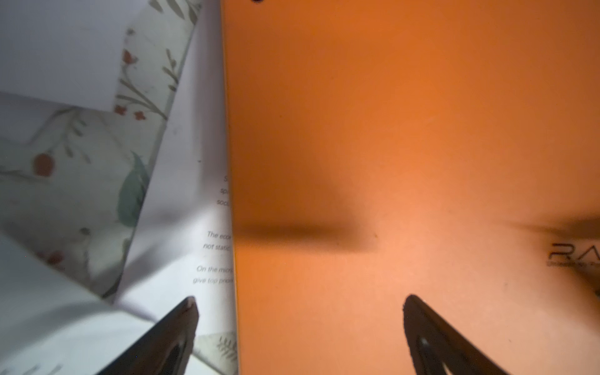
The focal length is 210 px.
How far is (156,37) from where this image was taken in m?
0.090

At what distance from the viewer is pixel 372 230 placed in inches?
4.72

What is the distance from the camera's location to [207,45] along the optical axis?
0.101 meters

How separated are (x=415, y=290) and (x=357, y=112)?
107mm

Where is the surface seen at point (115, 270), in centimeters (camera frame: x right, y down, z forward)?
(-8.3, 3.5, 9.4)

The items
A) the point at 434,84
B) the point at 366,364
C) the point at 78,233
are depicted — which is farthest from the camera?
the point at 366,364

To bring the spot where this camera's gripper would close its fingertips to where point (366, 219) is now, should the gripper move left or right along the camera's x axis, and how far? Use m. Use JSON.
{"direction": "right", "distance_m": 0.038}

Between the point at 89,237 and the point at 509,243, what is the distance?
0.227 metres

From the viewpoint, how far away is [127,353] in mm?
63

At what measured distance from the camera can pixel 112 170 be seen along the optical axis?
0.088 metres

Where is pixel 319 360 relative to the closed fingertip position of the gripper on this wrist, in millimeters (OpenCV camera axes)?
(13, 49, 36)

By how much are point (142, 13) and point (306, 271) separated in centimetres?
13.4

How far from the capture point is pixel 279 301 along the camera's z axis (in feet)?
0.387

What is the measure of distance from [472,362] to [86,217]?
0.144 meters

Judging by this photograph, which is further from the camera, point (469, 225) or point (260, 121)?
point (469, 225)

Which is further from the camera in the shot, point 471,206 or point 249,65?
point 471,206

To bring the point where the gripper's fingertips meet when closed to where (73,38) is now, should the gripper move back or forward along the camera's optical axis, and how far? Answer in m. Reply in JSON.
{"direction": "back", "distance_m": 0.017}

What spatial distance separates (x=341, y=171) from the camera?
0.368 ft

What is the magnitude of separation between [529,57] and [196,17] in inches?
7.07

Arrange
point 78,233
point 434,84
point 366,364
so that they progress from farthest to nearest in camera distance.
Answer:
point 366,364, point 434,84, point 78,233

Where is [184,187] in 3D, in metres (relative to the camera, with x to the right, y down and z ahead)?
(-0.057, 0.000, 0.104)

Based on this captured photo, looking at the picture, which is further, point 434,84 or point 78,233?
point 434,84

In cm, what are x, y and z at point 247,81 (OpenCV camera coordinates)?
(-2.5, -4.7, 10.0)

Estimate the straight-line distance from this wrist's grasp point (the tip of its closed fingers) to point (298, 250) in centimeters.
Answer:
2.8

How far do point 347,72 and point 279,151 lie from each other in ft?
0.164

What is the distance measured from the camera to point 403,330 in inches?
5.33

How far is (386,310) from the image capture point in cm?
13.1
